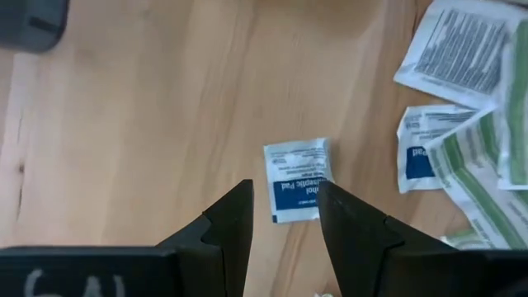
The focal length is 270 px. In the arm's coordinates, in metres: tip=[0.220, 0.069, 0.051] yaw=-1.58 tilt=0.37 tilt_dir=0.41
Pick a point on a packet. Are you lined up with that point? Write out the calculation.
Packet: pixel (298, 159)
Spot straight below the gripper: (296, 181)
Offset right in the image ≈ 0.001 m
Offset up in the image ≈ 0.014 m
Image right, in the arm's axes = (cos(yaw), sin(yaw)) = (cos(-1.58), sin(-1.58)) = (-0.009, -1.000)
Image up, in the arm's axes = (-sin(yaw), cos(yaw)) = (1.000, -0.009)
Move = offset right * image right + offset up * image up = 0.001 * (-0.009, -1.000) + 0.014 * (1.000, -0.009) = (0.014, -0.001) m
Goal = tip + move = (0.220, 0.069) + (0.014, -0.001) = (0.234, 0.068) m
Distance to move = sqrt(0.014^2 + (-0.001)^2) = 0.014 m
Lined up (within 0.02 m)? 0.014 < 0.02, so yes
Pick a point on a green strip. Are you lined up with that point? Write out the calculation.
Green strip: pixel (481, 196)
Spot straight below the gripper: (296, 181)
Offset right in the image ≈ 0.102 m
Offset up in the image ≈ -0.007 m
Image right, in the arm's axes = (cos(yaw), sin(yaw)) = (cos(-1.58), sin(-1.58)) = (-0.009, -1.000)
Image up, in the arm's axes = (-sin(yaw), cos(yaw)) = (1.000, -0.009)
Move = offset right * image right + offset up * image up = 0.102 * (-0.009, -1.000) + (-0.007) * (1.000, -0.009) = (-0.008, -0.102) m
Goal = tip + move = (0.220, 0.069) + (-0.008, -0.102) = (0.212, -0.033) m
Distance to move = sqrt((-0.008)^2 + (-0.102)^2) = 0.102 m
Lined up (within 0.02 m)? 0.102 >= 0.02, so no
